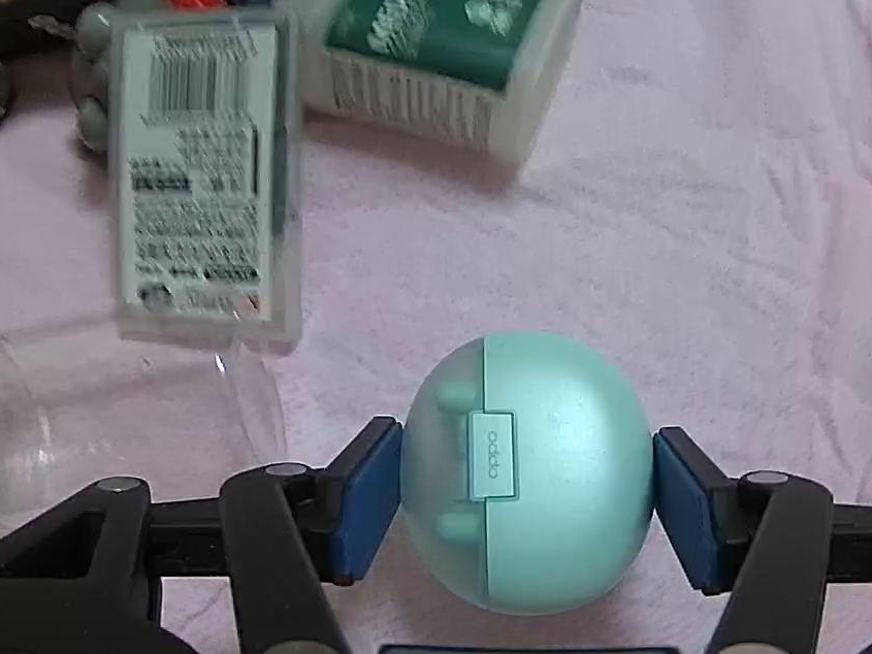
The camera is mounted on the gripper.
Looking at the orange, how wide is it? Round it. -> The camera can't see the orange from here.
